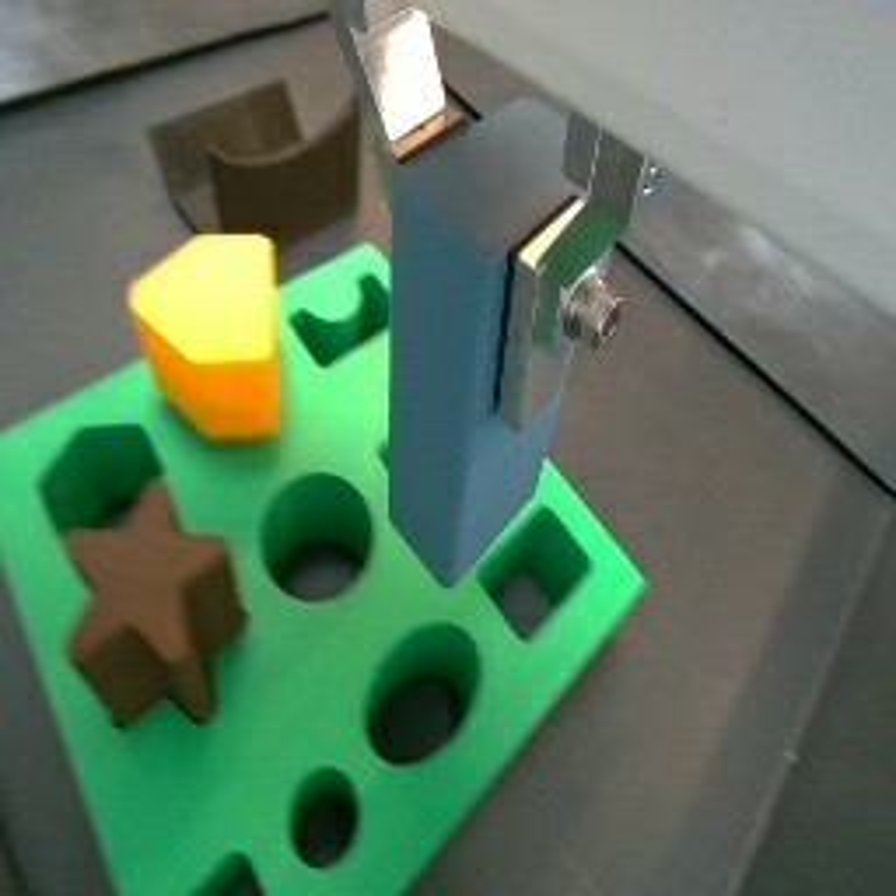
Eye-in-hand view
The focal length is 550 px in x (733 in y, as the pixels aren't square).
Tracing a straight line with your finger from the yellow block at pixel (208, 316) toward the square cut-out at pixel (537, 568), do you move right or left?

Right

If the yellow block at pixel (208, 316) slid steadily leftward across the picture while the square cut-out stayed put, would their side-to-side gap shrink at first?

No

